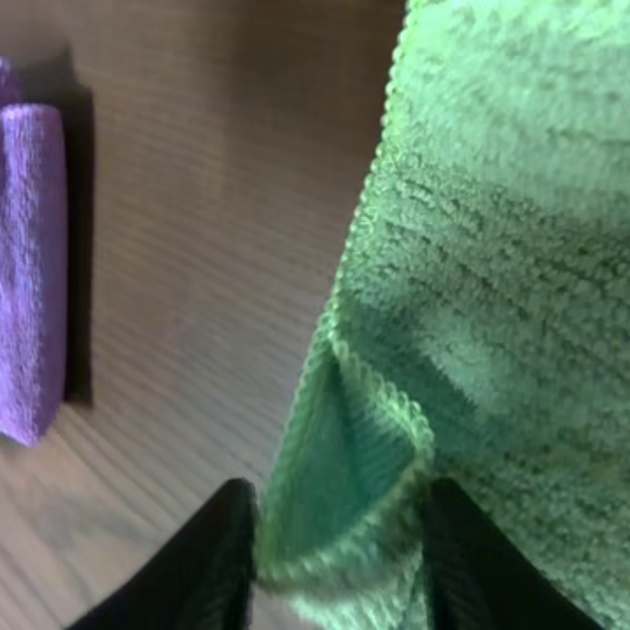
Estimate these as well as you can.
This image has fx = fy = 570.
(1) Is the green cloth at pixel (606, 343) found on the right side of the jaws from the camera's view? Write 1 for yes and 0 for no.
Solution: 1
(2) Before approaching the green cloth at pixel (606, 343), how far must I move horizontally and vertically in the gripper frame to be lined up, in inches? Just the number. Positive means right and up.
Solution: 1.8, 1.1
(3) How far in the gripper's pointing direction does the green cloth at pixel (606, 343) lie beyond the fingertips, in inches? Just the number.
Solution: 0.4
